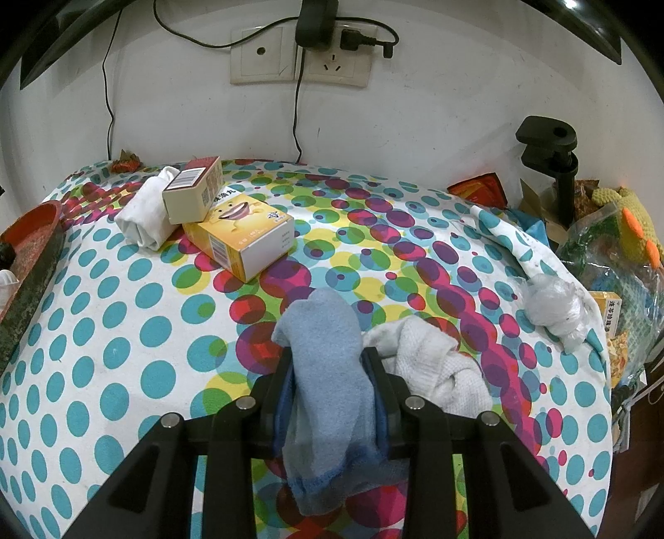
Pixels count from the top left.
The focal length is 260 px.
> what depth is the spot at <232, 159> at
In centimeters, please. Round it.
31 cm
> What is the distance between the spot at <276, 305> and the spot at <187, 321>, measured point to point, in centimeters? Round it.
6 cm
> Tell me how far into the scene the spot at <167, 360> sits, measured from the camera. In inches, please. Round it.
5 in
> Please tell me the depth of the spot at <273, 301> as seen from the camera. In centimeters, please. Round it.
16 cm
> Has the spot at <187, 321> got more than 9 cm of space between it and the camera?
yes
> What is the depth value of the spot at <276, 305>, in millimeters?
161 mm
